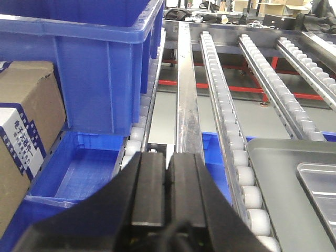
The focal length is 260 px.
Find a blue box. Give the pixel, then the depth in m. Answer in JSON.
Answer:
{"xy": [94, 67], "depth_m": 0.335}

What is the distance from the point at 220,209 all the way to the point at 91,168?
105.5 cm

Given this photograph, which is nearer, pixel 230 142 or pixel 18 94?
pixel 18 94

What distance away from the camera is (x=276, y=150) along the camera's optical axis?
0.414 metres

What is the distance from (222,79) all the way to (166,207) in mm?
611

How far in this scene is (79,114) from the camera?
15.15 inches

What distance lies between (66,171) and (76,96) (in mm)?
801

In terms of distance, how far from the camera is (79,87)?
0.357m

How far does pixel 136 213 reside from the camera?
0.078 meters

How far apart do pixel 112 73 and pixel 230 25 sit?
0.751m

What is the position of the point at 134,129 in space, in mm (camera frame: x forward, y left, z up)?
(439, 47, -26)

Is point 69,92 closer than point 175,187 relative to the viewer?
No

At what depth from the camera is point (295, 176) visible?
37.1 centimetres

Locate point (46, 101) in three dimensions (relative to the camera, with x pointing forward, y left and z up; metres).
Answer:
(0.328, 0.145, 0.015)

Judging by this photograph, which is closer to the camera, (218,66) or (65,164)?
(218,66)

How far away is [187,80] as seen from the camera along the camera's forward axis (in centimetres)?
58.3

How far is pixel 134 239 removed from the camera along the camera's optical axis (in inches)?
2.99

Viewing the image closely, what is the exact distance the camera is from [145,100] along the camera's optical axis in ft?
1.791

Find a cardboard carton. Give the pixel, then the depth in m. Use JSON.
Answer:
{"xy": [26, 136], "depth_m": 0.291}
